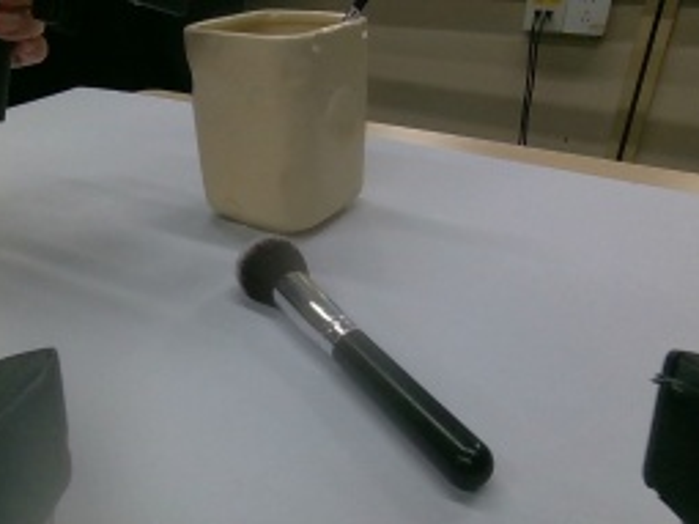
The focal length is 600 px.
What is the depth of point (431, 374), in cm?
24.5
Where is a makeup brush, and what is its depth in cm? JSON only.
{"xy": [275, 281], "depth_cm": 28.2}
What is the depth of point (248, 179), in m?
0.340
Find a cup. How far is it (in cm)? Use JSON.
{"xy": [275, 58], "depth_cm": 29.1}
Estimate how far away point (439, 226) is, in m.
0.355
